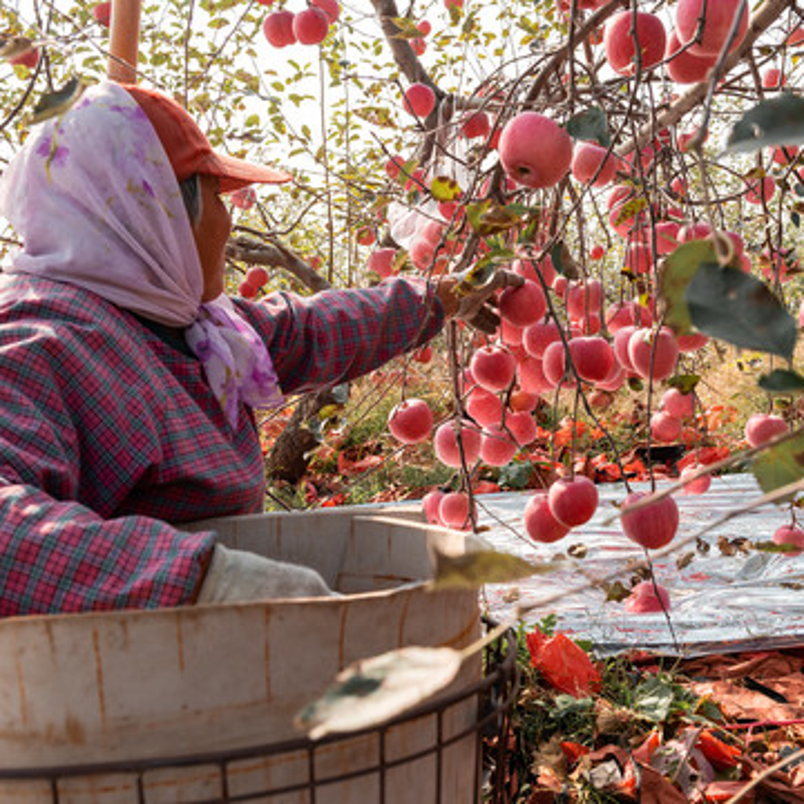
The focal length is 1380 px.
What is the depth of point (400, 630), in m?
1.13
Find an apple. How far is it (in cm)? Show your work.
Pixel: (534, 150)
Edges: (510, 121), (559, 179)
Size in pixels = sqrt((559 - 510)**2 + (179 - 121)**2) = 76 px
True size ~ 7.8 cm
Distance = focal length * true size / size in pixels = 1380 * 7.8 / 76 = 141.6 cm
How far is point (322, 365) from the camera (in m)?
1.98
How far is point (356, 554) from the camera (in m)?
1.45
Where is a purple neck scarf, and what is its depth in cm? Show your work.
Pixel: (128, 235)
Edges: (39, 128), (262, 405)
Size in pixels = sqrt((262 - 39)**2 + (405 - 128)**2) = 356 px
True size ~ 41.6 cm
Distance = focal length * true size / size in pixels = 1380 * 41.6 / 356 = 161.3 cm
